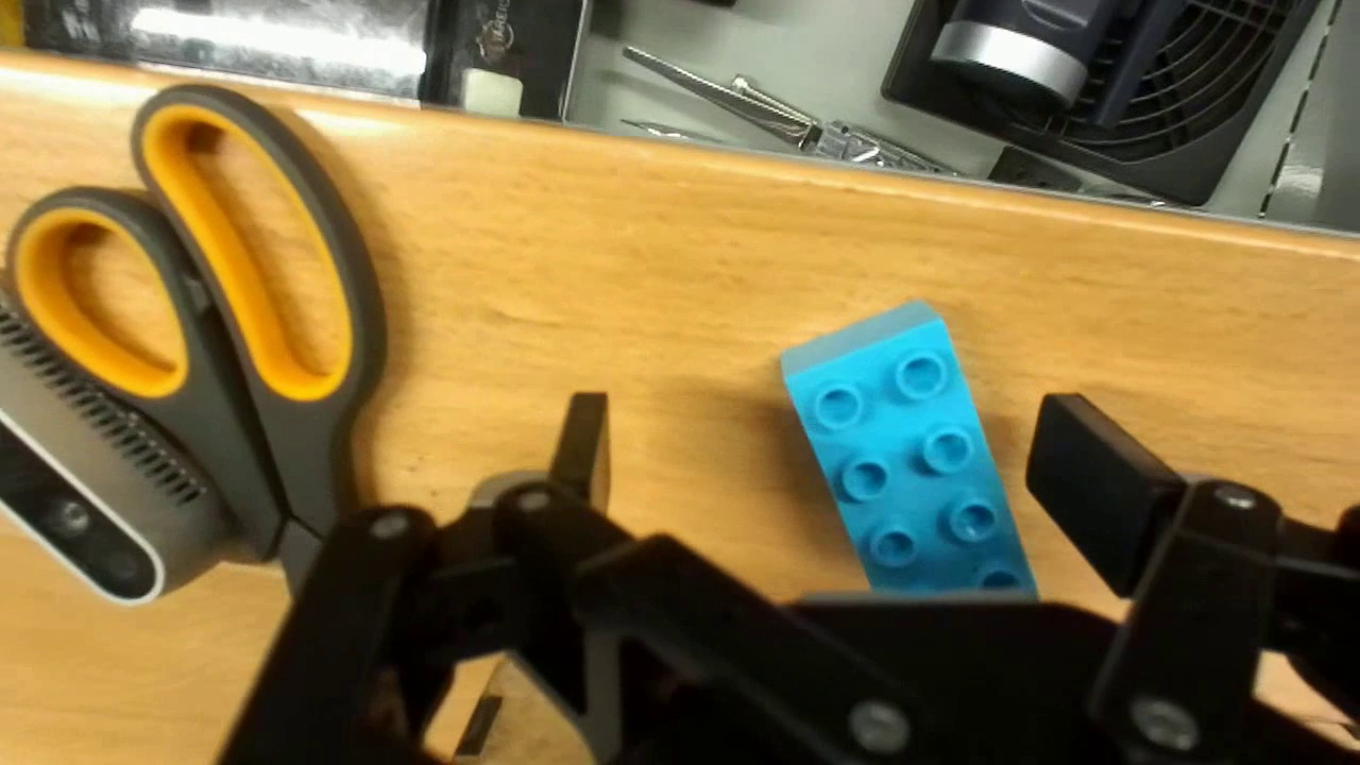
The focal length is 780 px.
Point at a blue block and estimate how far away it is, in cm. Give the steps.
Position in the image: (876, 384)
Opposite edges: (836, 500), (986, 442)
Size in the image = sqrt((986 - 836)^2 + (500 - 442)^2) = 161 px
Physical size ≈ 3.3 cm
Depth = focal length * physical size / size in the image = 780 * 3.3 / 161 = 16.0 cm
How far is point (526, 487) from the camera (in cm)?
11.7
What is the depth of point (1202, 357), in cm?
17.1
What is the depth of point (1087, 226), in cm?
16.2
